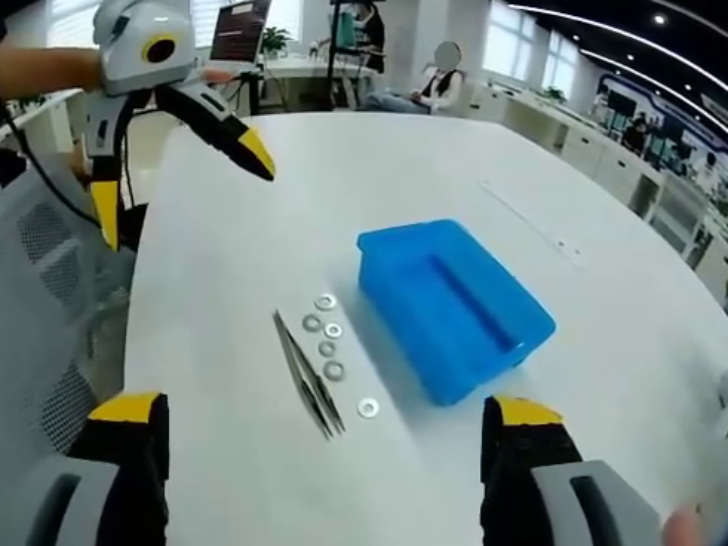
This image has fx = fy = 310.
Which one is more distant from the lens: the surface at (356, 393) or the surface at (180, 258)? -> the surface at (180, 258)
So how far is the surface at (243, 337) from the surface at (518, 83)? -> about 626.0 centimetres
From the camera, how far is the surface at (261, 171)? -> about 24.8 centimetres
